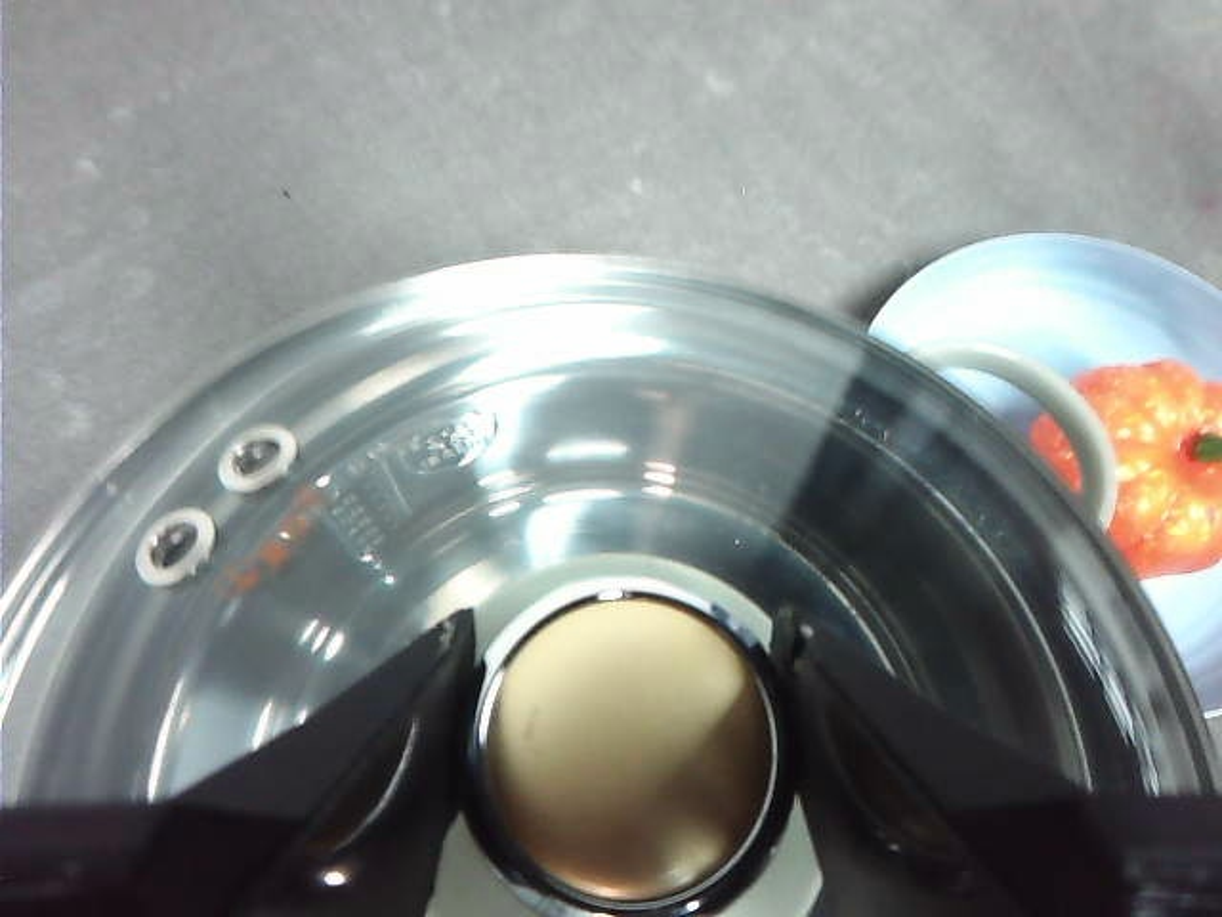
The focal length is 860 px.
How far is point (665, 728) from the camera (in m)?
0.109
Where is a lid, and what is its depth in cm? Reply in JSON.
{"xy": [499, 434], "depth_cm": 22.8}
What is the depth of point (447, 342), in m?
0.218
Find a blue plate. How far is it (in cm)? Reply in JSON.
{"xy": [1079, 304], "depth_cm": 40.7}
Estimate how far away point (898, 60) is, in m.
0.465
